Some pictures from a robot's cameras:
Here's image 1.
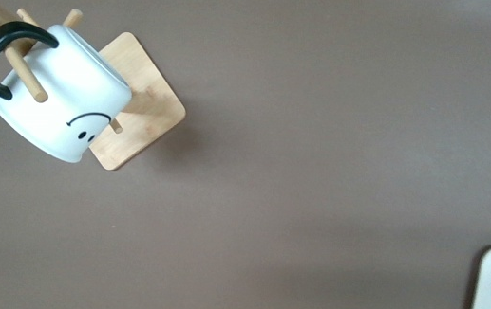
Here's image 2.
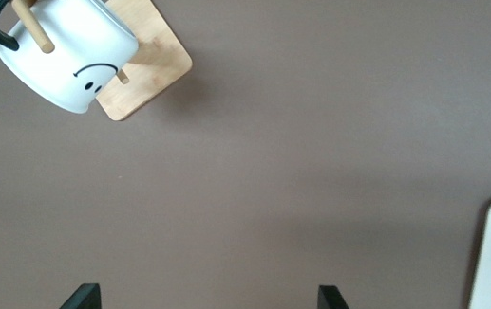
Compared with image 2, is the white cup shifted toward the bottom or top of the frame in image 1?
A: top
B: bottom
B

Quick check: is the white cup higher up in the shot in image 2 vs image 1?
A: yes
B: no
A

